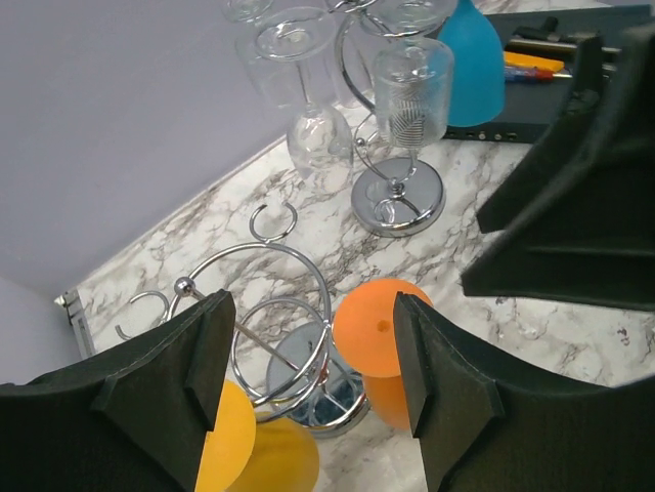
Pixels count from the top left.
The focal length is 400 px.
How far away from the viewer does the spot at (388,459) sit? 45.6 cm
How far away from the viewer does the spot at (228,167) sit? 78.0 cm
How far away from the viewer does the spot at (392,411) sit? 36.6 cm
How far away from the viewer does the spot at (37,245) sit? 66.2 cm
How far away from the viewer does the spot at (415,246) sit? 58.8 cm
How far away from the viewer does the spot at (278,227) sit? 67.5 cm
